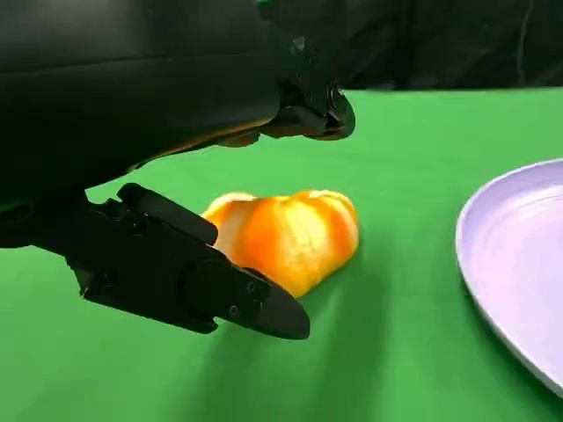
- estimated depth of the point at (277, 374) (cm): 16.5
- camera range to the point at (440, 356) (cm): 15.9
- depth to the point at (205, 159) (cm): 38.1
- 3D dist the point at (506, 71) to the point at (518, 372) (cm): 76.6
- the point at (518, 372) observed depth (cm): 14.6
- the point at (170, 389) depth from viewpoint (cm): 16.7
